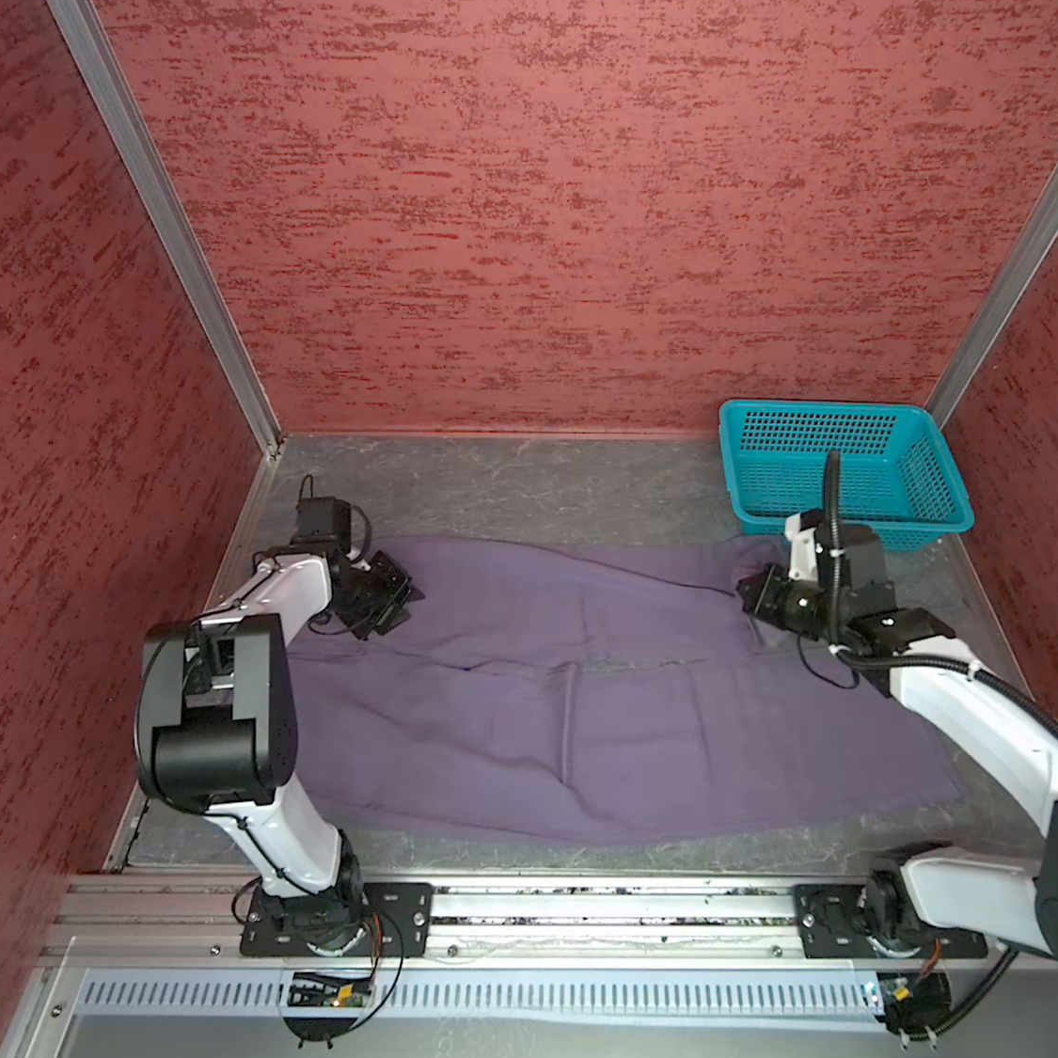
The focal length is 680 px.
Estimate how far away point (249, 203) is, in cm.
93.3
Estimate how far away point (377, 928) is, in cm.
74.3
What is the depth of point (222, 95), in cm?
83.1
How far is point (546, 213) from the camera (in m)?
0.936
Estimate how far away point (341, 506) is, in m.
0.821
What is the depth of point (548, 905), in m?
0.767
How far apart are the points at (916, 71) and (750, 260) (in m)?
0.284
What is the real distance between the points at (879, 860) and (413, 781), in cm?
53.8
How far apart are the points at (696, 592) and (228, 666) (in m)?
0.688
